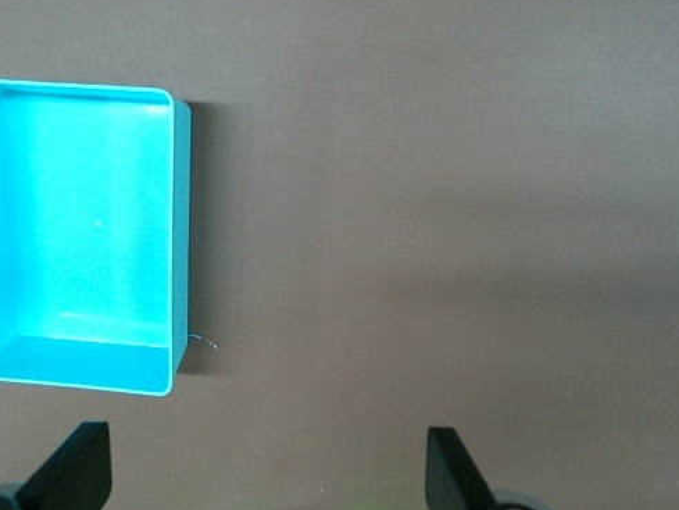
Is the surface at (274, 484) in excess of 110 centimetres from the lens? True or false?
false
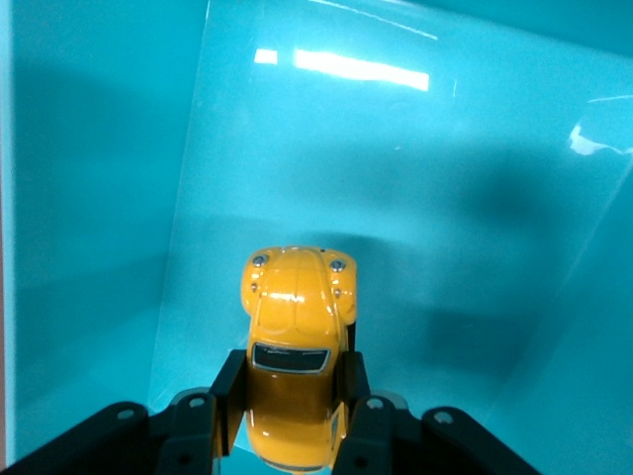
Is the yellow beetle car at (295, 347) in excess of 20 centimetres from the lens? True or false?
false
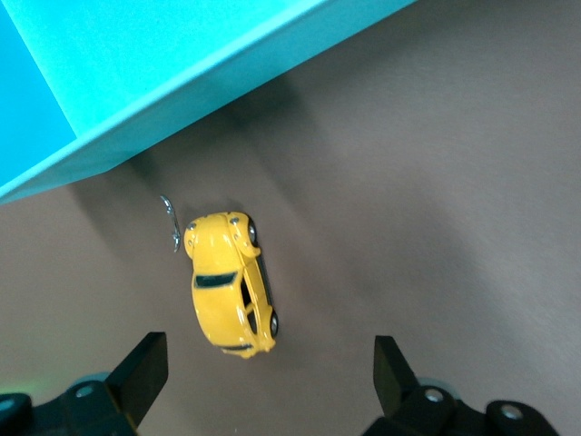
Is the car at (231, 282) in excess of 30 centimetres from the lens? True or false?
false
